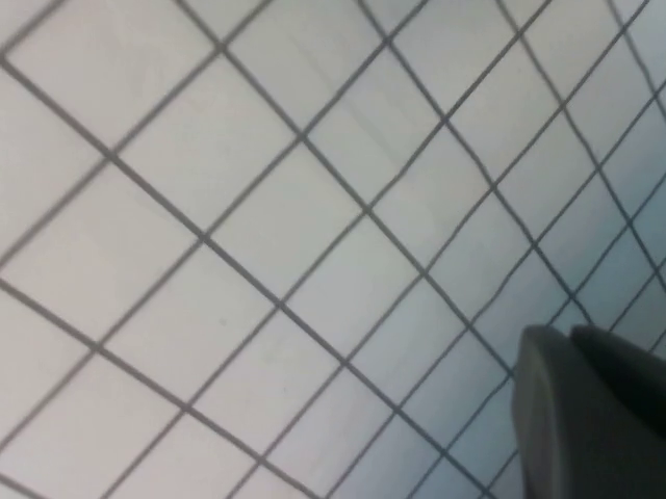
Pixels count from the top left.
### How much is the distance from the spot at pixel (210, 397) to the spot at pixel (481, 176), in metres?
Best guess: 0.148 m.

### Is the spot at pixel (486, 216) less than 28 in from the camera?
Yes

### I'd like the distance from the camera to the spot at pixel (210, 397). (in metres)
0.232 m, roughly.

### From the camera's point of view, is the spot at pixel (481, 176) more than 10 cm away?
Yes

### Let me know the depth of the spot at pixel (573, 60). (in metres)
Roughly 0.290 m.

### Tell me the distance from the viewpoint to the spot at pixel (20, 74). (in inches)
7.0 in, roughly.

